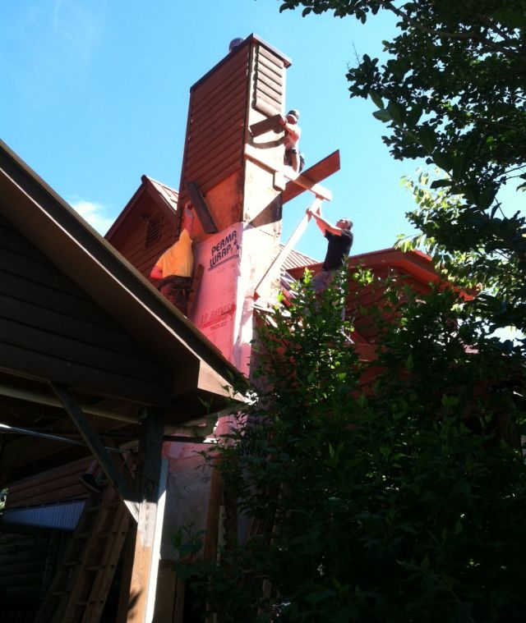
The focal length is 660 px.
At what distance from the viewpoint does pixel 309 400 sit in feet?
15.3

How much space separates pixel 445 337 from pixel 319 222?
6205 millimetres

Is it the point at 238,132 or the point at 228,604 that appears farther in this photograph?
the point at 238,132

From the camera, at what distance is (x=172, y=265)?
35.2 ft

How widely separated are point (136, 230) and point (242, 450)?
1172 cm

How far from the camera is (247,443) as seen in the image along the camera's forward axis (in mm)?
4977

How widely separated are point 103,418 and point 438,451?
13.3 ft

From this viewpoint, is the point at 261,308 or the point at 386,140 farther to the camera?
the point at 261,308

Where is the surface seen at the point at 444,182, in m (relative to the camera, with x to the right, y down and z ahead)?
(1.03, -0.74, 3.75)

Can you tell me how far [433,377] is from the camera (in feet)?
14.4

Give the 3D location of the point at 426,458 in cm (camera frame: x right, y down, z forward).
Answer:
(78, 70, 315)

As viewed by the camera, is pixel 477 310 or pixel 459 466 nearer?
pixel 459 466

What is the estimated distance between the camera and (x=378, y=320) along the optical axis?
189 inches

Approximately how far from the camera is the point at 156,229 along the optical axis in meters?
15.0

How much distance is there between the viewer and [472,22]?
4.95 m

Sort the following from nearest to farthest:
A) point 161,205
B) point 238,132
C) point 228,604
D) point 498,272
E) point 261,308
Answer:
point 228,604, point 498,272, point 261,308, point 238,132, point 161,205

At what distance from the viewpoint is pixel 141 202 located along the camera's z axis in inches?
606

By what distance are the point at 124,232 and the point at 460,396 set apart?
502 inches

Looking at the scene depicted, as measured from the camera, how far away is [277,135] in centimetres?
1117

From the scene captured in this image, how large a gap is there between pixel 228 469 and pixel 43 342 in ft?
5.45

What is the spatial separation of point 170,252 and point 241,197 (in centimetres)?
156

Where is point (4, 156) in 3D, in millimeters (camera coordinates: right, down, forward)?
(-1852, -1113, 4719)

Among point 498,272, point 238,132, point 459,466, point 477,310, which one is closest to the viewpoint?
point 459,466
